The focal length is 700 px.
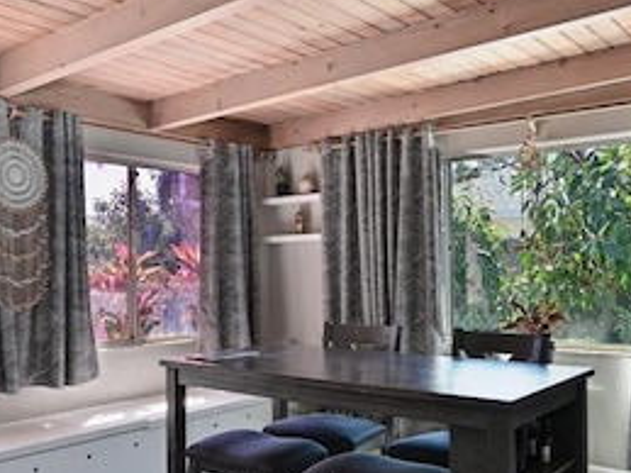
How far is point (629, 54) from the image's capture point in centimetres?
370

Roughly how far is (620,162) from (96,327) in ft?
10.9

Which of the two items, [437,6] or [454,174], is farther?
[454,174]

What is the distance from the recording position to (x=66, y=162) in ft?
13.2

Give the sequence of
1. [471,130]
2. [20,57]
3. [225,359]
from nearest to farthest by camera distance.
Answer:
[225,359] → [20,57] → [471,130]

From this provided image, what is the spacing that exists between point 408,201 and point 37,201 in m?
2.26

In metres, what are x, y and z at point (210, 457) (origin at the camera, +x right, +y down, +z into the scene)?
(-0.41, 0.86, 2.65)

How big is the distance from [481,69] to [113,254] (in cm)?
255

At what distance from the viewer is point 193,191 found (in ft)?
16.7

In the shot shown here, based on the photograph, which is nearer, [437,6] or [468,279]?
[437,6]

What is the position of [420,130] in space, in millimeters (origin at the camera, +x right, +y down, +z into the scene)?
(680, -680, 4633)

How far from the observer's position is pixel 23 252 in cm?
376

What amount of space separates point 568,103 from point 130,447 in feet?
10.5

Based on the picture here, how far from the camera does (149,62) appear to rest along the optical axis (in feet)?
12.6

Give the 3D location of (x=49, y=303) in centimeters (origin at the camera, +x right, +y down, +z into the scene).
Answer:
(-149, 38, 389)

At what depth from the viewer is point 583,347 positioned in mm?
4210

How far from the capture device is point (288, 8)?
10.4 feet

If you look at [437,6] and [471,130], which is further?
[471,130]

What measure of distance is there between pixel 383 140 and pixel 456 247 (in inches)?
34.5

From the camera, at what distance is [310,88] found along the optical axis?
3.89m

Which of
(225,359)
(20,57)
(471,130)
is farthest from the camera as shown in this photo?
(471,130)

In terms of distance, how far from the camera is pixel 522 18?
3.03 metres

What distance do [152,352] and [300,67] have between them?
2.10m
